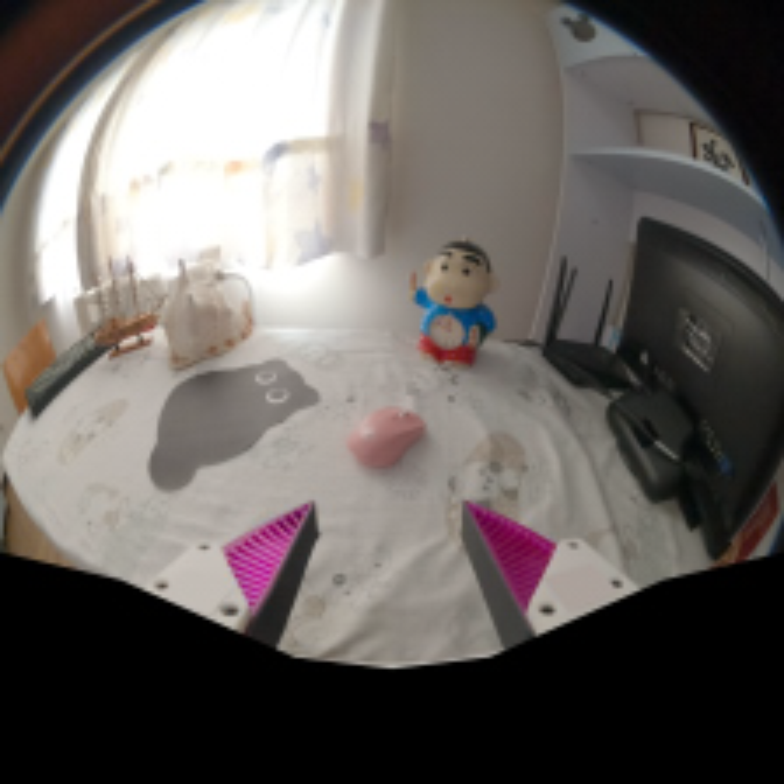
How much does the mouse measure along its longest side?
3.6 in

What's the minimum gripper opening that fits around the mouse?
2.5 in

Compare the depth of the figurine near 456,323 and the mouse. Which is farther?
The figurine

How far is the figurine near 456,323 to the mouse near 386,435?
10.1 in

